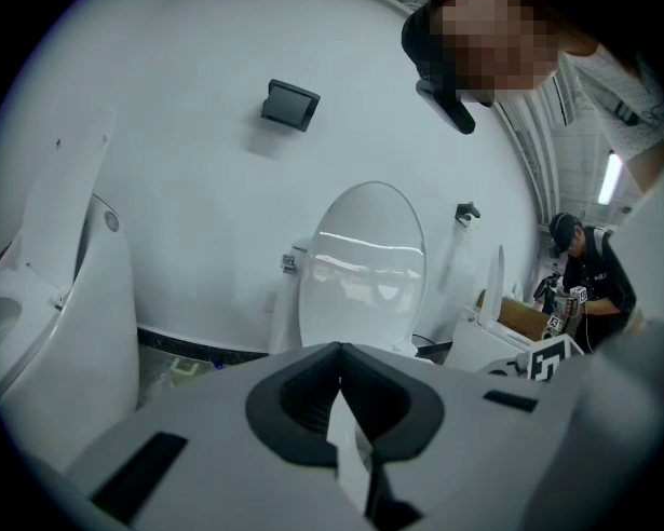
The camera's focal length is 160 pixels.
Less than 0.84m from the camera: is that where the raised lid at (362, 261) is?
yes
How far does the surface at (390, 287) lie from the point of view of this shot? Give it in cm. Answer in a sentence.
Measured from the camera, the surface at (390, 287) is 39.7cm away.
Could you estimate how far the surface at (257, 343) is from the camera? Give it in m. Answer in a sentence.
From where the picture was taken, the surface at (257, 343) is about 0.629m away.
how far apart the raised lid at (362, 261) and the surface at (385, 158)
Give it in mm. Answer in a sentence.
The distance from the raised lid at (362, 261) to the surface at (385, 158) is 546mm.
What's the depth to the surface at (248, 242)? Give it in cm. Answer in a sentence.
Measured from the camera, the surface at (248, 242) is 53.3cm away.
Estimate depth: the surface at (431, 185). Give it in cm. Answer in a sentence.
Looking through the camera, the surface at (431, 185) is about 72.4cm away.
